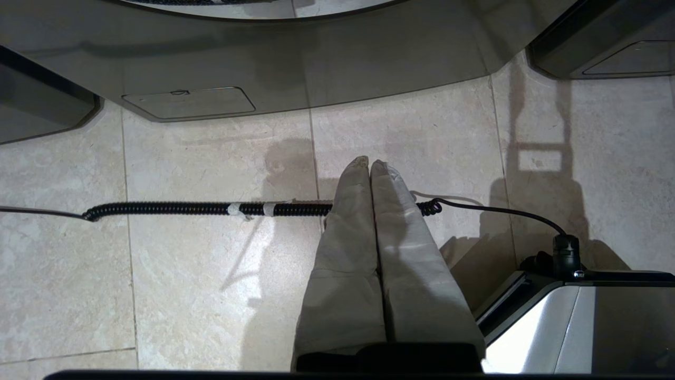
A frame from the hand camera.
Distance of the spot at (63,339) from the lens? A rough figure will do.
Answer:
approximately 58 cm
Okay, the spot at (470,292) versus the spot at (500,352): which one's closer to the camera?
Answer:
the spot at (500,352)
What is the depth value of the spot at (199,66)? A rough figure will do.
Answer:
approximately 39 cm
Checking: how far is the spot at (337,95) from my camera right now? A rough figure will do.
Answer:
approximately 55 cm
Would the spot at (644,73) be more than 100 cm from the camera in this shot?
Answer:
no
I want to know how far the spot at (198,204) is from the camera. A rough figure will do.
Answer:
approximately 59 cm
